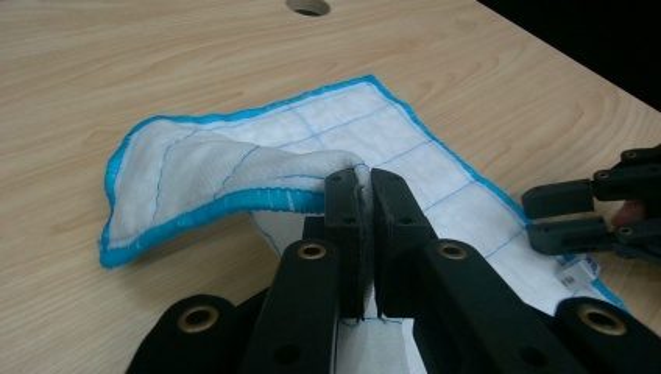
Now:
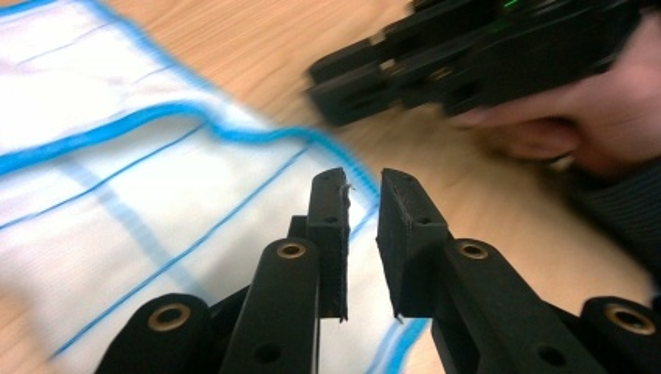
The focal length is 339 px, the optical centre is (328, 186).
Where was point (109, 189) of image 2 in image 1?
hidden
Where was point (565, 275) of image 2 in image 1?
out of view
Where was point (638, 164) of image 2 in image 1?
out of view
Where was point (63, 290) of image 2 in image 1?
hidden
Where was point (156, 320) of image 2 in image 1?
on the gripper
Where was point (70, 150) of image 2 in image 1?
hidden
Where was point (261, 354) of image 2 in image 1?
on the gripper
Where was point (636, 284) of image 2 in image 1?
out of view
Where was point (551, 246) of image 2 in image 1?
out of view
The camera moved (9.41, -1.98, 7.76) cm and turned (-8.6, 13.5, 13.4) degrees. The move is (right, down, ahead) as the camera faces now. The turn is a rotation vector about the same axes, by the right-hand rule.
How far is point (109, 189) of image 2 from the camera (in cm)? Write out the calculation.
Same point in image 1: hidden, so can't triangulate
Depth ~ 14.8 cm
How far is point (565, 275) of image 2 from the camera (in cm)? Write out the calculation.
Same point in image 1: out of view, so can't triangulate
Depth ~ 18.2 cm
